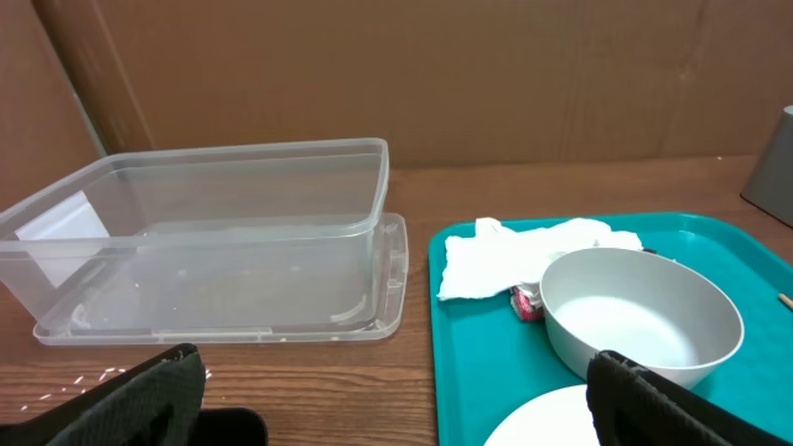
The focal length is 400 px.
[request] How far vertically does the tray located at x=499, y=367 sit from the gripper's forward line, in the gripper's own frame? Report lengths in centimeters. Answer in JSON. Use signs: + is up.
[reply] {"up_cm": -14.7}
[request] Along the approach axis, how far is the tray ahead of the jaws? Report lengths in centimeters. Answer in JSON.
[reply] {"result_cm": 14.3}
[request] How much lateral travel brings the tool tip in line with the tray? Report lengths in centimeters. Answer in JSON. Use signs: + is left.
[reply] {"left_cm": -7.3}
